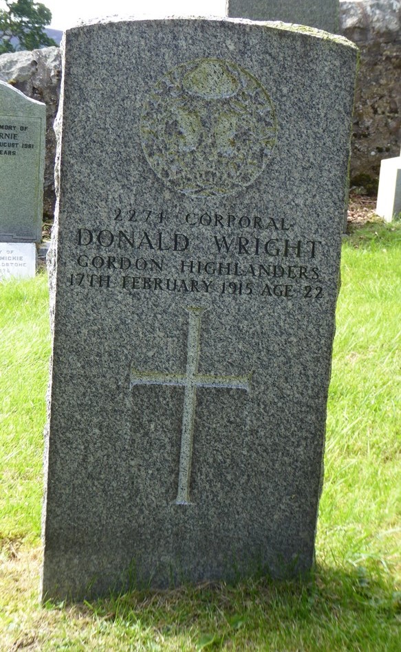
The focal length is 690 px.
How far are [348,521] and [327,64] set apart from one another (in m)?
1.78

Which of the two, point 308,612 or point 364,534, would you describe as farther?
point 364,534

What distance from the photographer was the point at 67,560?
7.98 ft

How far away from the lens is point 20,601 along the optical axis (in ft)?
7.91

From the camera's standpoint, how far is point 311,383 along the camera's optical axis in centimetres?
244

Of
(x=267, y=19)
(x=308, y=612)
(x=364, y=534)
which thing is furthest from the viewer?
(x=267, y=19)

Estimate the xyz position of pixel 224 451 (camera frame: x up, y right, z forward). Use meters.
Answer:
(-0.45, 0.09, 2.46)

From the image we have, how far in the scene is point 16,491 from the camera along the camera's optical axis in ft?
10.0

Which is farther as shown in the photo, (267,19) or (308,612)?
(267,19)

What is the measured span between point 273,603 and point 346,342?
7.35 feet

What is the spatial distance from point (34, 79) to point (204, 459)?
787 cm

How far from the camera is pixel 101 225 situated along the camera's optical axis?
89.2 inches

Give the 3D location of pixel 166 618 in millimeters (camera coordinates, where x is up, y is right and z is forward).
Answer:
(-982, -113, 2322)

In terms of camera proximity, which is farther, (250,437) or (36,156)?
(36,156)

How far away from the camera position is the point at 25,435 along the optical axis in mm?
3473

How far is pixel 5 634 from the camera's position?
2.22m

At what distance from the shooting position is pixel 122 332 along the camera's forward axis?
2.33 meters

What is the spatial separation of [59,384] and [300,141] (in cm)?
114

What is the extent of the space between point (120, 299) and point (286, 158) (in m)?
0.72

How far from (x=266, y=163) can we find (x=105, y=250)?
606 mm

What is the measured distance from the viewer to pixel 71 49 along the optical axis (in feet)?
7.11

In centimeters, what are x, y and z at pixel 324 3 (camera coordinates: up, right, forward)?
(300, 116, 645)

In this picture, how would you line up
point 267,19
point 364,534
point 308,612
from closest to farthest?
1. point 308,612
2. point 364,534
3. point 267,19
